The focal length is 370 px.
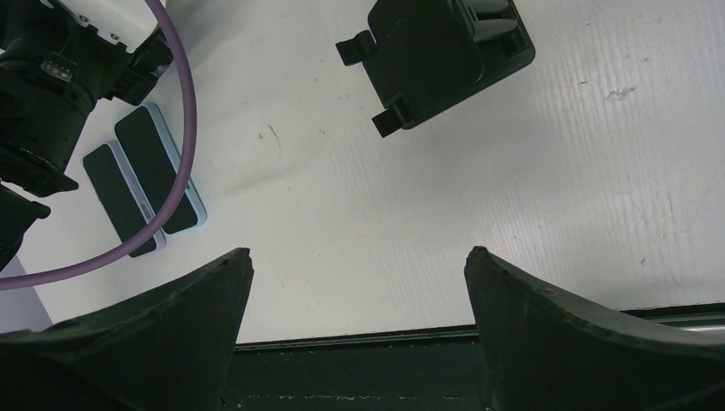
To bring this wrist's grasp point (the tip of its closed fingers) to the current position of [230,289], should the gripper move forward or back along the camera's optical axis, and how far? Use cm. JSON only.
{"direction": "back", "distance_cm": 2.5}

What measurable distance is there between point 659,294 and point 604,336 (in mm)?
284

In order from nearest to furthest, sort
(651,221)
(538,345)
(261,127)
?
1. (538,345)
2. (651,221)
3. (261,127)

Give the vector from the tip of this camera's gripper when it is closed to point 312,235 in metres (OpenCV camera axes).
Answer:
(-0.052, 0.011, 0.239)

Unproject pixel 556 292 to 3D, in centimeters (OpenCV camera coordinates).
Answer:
(5.0, 2.2, 9.6)

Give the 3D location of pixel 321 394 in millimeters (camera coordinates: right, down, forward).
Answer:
(-51, 228, 452)

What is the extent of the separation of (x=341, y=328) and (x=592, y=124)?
30.8cm

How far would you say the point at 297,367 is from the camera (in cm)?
45.6

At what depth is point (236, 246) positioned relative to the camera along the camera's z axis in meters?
0.436

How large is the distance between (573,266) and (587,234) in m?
0.030

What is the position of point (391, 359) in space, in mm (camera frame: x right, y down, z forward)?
(30, 161, 395)

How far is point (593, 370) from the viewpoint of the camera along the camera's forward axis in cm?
6.6

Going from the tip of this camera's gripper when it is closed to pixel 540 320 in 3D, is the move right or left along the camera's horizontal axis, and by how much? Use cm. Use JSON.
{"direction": "right", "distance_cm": 4.3}

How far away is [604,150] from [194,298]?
0.283 metres

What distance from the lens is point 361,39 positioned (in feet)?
0.810

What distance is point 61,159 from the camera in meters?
0.256

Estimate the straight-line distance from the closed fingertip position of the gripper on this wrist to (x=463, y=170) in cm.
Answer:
18.8

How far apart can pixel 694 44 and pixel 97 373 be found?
331 mm

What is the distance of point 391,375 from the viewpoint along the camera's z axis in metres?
0.401

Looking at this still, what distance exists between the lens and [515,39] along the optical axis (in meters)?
0.255

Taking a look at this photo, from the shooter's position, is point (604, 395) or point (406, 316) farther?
point (406, 316)

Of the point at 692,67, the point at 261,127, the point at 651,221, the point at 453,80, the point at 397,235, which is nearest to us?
the point at 453,80

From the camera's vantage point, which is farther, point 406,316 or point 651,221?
point 406,316

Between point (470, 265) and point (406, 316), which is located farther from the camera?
point (406, 316)

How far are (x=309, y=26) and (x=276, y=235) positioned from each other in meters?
0.214

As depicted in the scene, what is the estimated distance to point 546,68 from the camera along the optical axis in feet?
0.869

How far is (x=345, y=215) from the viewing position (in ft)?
1.203
